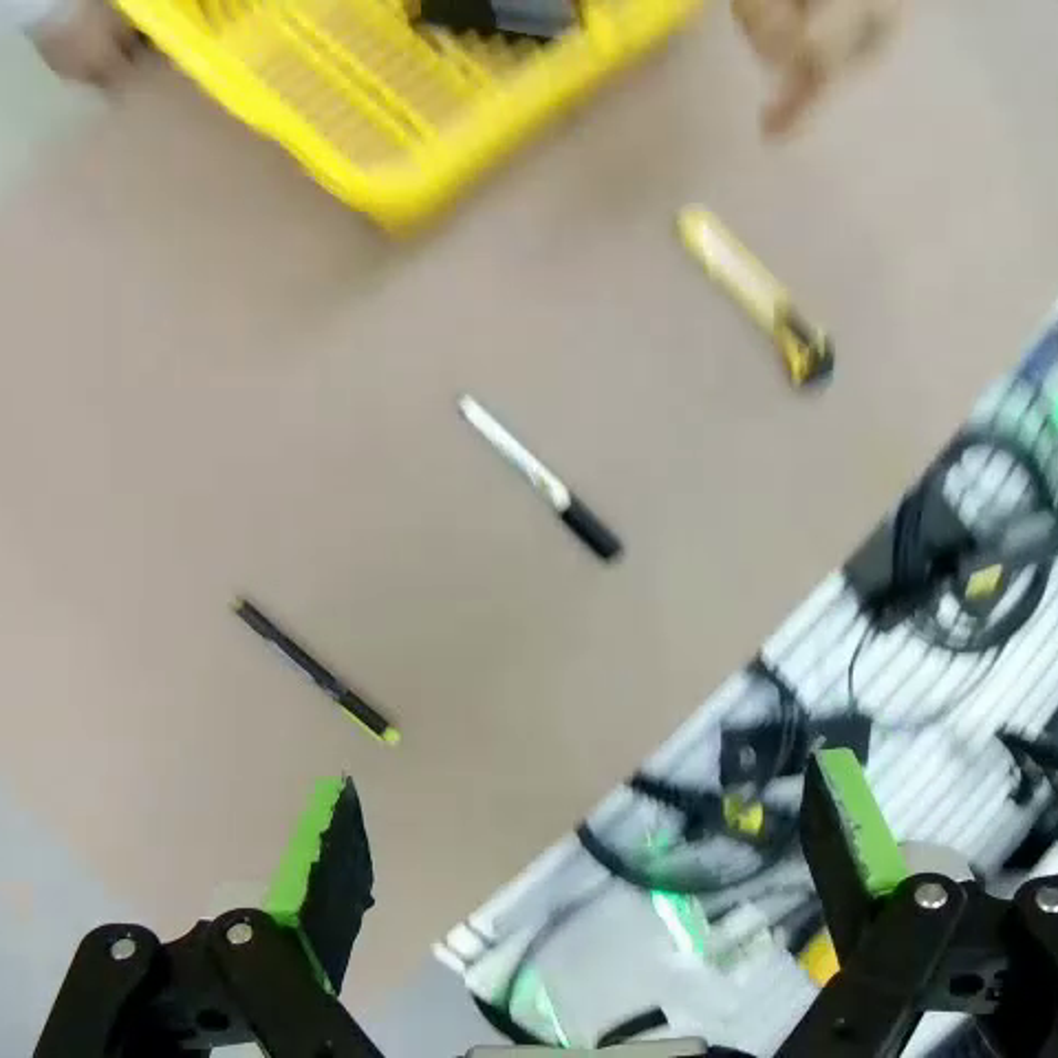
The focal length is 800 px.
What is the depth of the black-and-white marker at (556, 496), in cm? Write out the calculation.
Real size ≈ 13.8 cm
Edge pixels: (461, 401), (618, 559)
Apparent size = √((618 - 461)² + (559 - 401)²) = 223 px
Distance from the camera = focal length · real size / apparent size = 800 · 13.8 / 223 = 49.5 cm
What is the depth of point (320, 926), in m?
0.106
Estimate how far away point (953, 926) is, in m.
0.082
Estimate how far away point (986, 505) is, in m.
0.701
